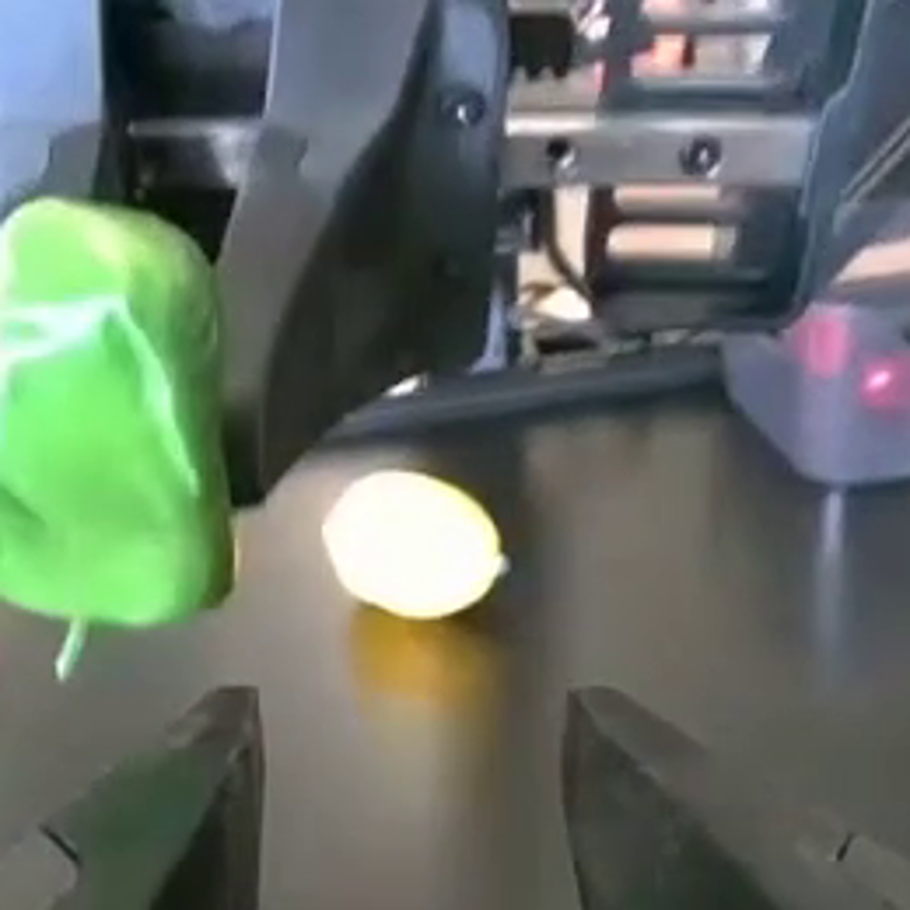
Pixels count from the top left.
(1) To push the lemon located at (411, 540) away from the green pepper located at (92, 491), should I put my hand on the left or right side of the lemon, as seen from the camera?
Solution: Left
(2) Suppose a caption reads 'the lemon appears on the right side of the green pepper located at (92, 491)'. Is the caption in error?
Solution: No
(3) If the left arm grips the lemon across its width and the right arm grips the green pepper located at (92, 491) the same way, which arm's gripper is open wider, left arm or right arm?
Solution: Left arm
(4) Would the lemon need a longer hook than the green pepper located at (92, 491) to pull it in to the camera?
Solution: Yes
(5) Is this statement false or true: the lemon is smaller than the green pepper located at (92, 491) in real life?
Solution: False
